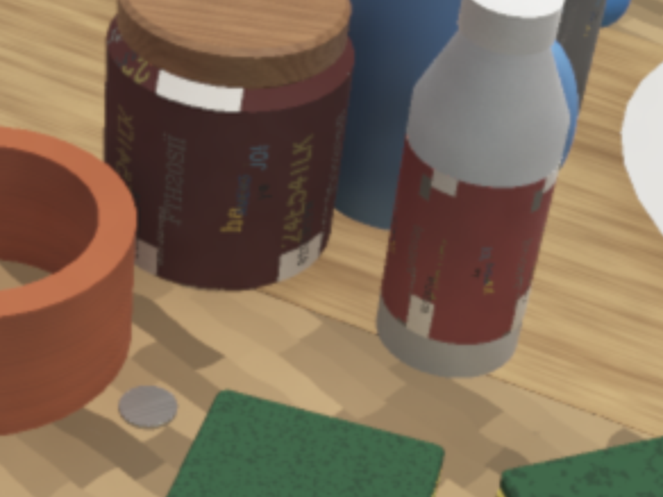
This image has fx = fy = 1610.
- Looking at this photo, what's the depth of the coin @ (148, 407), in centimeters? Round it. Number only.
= 51
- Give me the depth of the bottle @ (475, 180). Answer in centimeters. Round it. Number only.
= 49
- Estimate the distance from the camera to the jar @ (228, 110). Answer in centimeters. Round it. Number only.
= 51
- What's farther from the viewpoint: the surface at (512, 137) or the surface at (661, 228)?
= surface at (661, 228)
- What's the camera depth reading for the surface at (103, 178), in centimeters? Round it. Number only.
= 53
